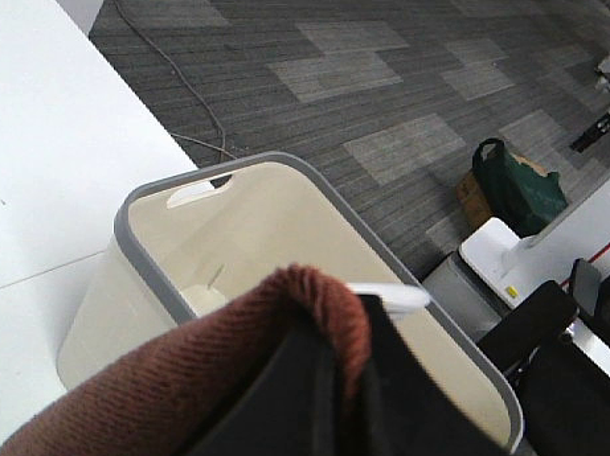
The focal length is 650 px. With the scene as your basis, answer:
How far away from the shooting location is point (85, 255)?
0.741m

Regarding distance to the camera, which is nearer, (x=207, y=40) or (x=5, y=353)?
(x=5, y=353)

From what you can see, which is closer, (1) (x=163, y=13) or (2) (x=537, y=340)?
(2) (x=537, y=340)

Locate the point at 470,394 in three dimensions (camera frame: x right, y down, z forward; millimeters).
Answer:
(160, 160, 644)

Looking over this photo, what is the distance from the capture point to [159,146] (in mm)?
928

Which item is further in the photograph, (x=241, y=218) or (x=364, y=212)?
(x=364, y=212)

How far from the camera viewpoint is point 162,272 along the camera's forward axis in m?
0.498

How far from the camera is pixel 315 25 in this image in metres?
3.347

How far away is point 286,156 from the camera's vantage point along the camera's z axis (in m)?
0.687

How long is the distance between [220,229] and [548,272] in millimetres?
1602

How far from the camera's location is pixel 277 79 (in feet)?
9.091

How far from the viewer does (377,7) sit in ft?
13.145

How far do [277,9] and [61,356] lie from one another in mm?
2863

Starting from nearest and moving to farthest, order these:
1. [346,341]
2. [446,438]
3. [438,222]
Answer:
1. [446,438]
2. [346,341]
3. [438,222]

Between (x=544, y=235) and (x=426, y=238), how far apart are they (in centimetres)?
57.9

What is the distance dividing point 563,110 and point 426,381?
4915mm

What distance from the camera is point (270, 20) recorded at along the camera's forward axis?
10.204 feet

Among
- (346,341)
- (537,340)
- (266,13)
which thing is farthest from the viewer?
(266,13)

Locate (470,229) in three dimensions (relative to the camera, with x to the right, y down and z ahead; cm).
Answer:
(70.5, 0.6, 276.3)

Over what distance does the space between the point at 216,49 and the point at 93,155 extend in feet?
6.381

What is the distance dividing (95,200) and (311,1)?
9.835 ft

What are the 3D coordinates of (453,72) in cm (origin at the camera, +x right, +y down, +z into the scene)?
(91.6, -96.4, 393.7)

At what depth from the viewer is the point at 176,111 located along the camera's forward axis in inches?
89.35
